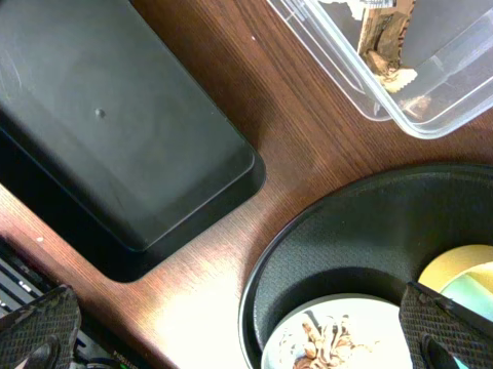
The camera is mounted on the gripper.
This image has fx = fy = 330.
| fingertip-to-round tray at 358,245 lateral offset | 5 inches right |
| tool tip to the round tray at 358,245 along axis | 8 inches |
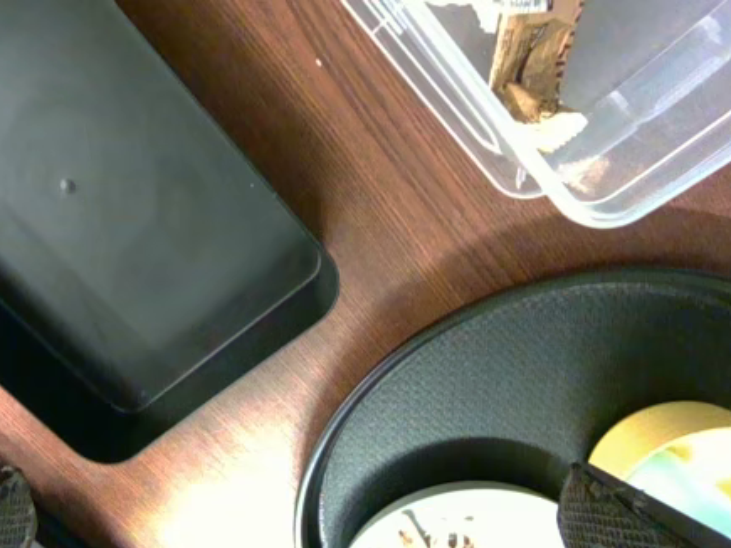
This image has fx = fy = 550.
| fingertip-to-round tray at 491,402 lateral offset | 5 inches right |
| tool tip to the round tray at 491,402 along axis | 8 inches |
